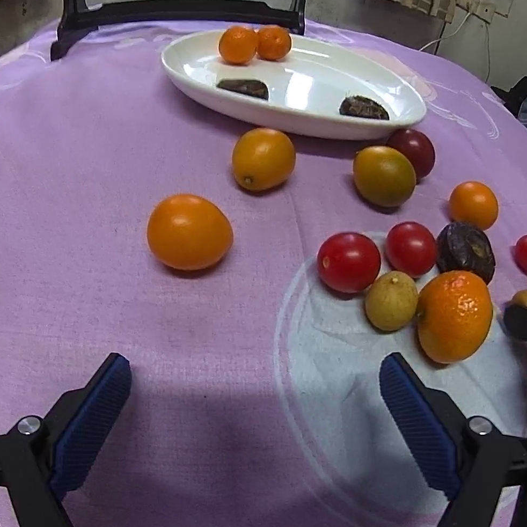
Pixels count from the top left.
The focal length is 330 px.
For the white plate at pixel (308, 86) to get to the purple cloth at pixel (10, 211), it must be dragged across the image to the left.
For it to be horizontally centred in the picture, the dark brown fruit at pixel (361, 107) would have to travel to the left.
Which way the tangerine at pixel (189, 233) moves to reach the purple cloth at pixel (10, 211), left or right in the image: left.
Pushing the purple cloth at pixel (10, 211) to the white plate at pixel (308, 86) moves it, in depth from the camera, farther
Vertical direction in the photo, the dark brown fruit at pixel (361, 107) to the tangerine at pixel (189, 233): down.
Pushing the tangerine at pixel (189, 233) to the dark brown fruit at pixel (361, 107) moves it, in depth from the camera, farther
Along the image's vertical axis, the purple cloth at pixel (10, 211) is displaced from the dark brown fruit at pixel (361, 107) in this direction: down.
